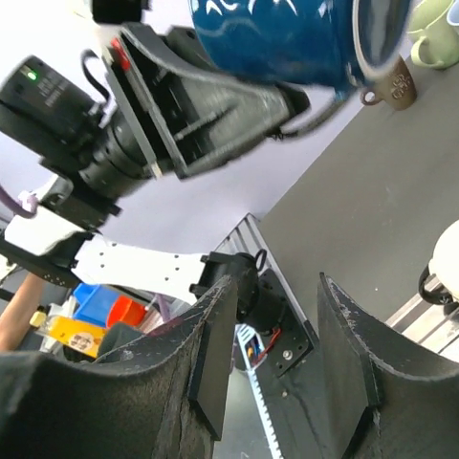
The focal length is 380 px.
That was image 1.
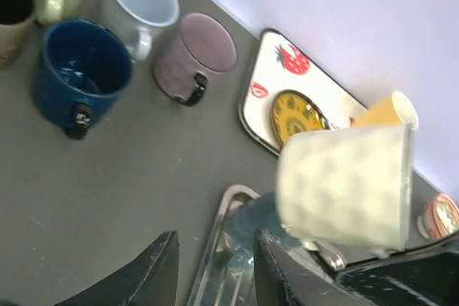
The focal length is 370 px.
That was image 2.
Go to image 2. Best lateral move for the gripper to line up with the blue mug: left.
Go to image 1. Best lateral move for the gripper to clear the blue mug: left.
